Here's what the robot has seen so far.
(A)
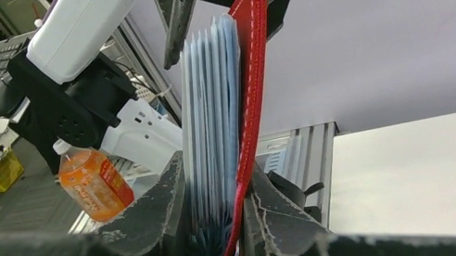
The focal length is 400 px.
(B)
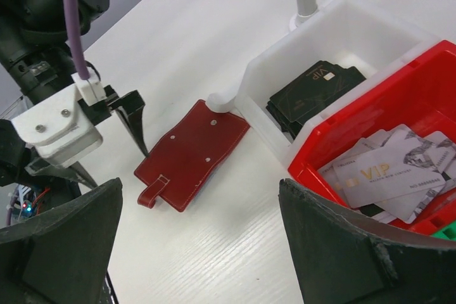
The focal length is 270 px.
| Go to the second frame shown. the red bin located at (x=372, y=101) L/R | Right |
